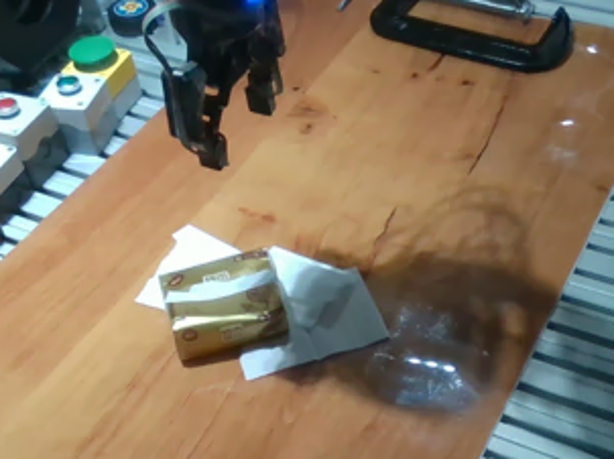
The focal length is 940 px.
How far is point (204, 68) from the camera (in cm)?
74.6
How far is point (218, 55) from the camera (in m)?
0.753
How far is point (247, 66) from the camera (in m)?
0.797
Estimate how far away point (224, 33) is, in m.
0.727
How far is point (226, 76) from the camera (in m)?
0.762
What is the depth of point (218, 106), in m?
0.768
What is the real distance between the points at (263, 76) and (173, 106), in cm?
12.1
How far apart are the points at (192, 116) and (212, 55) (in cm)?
5.1
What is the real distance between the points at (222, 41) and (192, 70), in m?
0.033
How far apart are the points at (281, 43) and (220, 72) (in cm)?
9.5
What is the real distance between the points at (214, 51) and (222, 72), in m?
0.021
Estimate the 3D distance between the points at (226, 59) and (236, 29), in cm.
3.8
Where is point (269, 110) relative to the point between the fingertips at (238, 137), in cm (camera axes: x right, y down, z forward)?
2.5, -2.9, 2.1
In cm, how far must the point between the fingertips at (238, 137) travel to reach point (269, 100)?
4.6
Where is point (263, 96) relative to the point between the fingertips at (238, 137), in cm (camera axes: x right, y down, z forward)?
2.1, -4.0, 1.2
